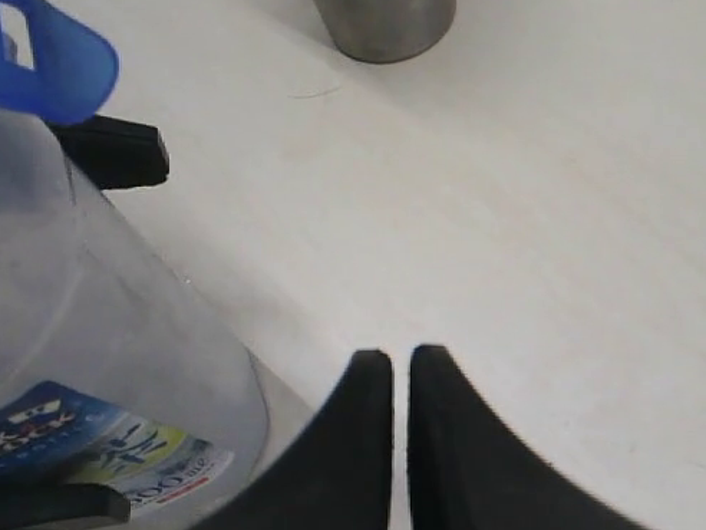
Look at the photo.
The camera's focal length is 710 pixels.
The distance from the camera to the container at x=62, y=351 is 13.9 cm.
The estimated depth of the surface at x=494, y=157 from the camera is 27.7 cm.
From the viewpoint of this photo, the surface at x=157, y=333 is 17.2 cm away.
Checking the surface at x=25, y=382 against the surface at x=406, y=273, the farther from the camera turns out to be the surface at x=406, y=273.
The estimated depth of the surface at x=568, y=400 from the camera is 23.0 cm.
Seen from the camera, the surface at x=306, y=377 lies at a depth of 25.2 cm.
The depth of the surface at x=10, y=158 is 12.1 cm.
